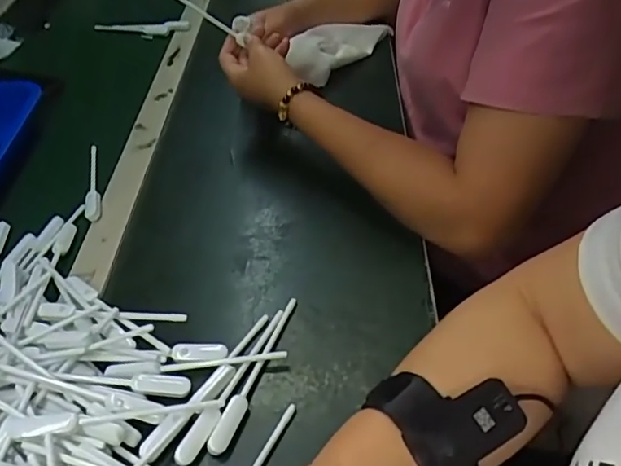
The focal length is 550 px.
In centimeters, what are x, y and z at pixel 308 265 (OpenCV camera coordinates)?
(-0.1, 3.0, 50.6)

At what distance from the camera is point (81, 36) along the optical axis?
932 millimetres

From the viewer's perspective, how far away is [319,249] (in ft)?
1.716

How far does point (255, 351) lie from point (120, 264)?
176 millimetres

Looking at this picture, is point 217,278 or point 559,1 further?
point 217,278

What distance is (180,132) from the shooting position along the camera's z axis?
2.116ft

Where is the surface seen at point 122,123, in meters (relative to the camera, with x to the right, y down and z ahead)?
(-0.239, -0.139, 0.702)

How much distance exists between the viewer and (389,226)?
0.545m

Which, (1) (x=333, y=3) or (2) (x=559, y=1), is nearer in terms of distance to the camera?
(2) (x=559, y=1)

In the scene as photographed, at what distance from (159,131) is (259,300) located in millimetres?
314

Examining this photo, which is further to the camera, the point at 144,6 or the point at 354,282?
the point at 144,6

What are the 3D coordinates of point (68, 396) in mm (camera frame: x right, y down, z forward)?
(-179, 121, 408)

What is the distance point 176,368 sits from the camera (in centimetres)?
43.5

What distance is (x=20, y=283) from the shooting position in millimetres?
514

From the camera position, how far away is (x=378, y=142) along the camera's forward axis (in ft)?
1.730

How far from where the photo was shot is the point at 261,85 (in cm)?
62.8

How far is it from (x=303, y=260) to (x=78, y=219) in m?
0.248

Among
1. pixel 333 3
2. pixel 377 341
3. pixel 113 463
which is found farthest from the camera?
pixel 333 3

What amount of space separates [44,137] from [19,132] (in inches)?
1.21

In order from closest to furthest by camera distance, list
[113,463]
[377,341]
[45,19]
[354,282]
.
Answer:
1. [113,463]
2. [377,341]
3. [354,282]
4. [45,19]

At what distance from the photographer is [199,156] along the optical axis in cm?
63.5

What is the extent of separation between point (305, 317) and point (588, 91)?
0.292 metres

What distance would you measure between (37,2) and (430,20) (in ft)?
2.791
